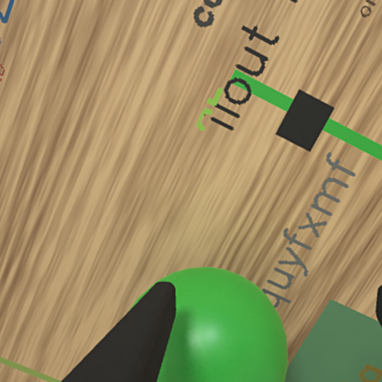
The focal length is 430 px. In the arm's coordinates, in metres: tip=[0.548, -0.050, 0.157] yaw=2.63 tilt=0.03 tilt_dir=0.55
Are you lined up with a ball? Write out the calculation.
Ball: at (222, 330)
Spot straight below the gripper: (269, 225)
Offset right in the image ≈ -0.018 m
Offset up in the image ≈ -0.016 m
Image right, in the arm's axes = (cos(yaw), sin(yaw)) = (cos(2.63), sin(2.63)) = (-0.872, 0.490)
Image up, in the arm's axes = (-sin(yaw), cos(yaw)) = (-0.490, -0.872)
Move = offset right × image right + offset up × image up = -0.018 × (-0.872, 0.490) + (-0.016) × (-0.490, -0.872) = (0.024, 0.005) m
New position = tip + move = (0.548, -0.050) + (0.024, 0.005) = (0.572, -0.045) m
Distance to move = √(0.024² + 0.005²) = 0.025 m
Lined up (within 0.02 m)? 0.025 ≥ 0.02, so no
